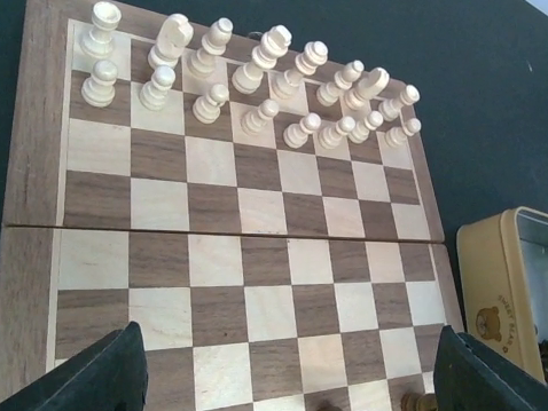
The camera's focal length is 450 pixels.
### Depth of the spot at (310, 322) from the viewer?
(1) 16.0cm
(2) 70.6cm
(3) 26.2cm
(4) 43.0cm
(3)

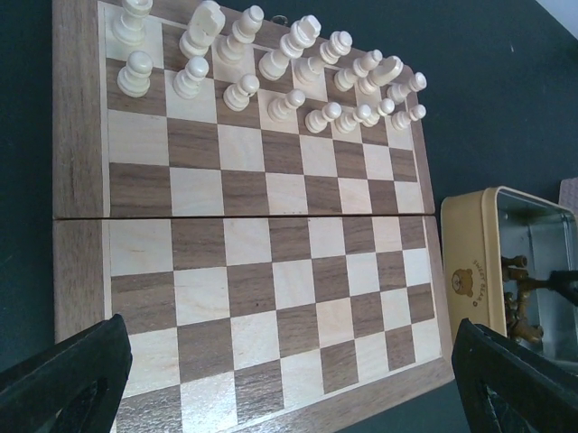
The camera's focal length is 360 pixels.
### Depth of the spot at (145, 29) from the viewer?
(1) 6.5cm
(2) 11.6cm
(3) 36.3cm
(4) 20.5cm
(4)

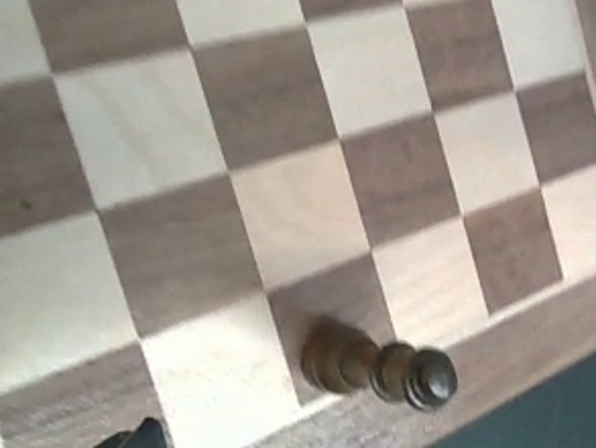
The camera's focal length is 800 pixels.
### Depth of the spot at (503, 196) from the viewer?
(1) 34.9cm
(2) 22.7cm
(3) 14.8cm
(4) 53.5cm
(2)

